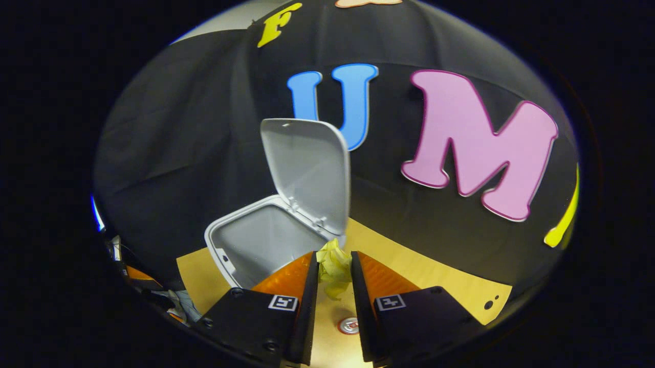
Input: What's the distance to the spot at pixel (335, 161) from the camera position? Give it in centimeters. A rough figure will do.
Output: approximately 17 cm
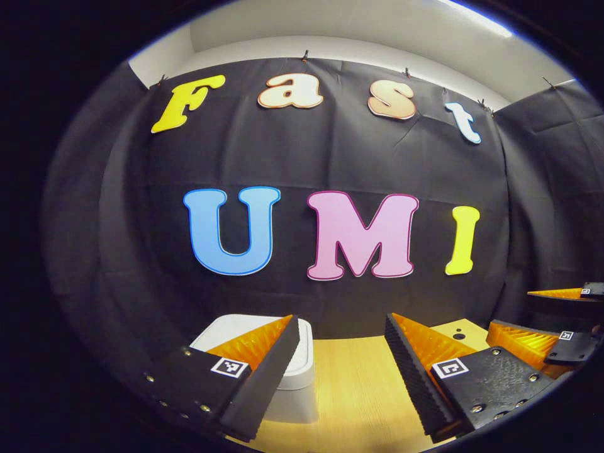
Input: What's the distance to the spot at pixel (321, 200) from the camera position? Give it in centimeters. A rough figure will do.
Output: approximately 62 cm
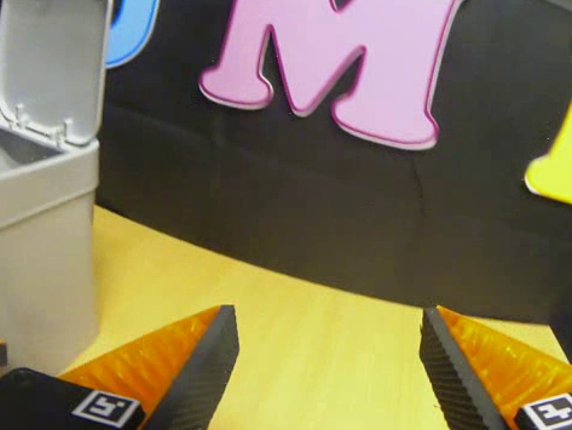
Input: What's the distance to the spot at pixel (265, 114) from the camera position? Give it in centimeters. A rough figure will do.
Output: approximately 53 cm
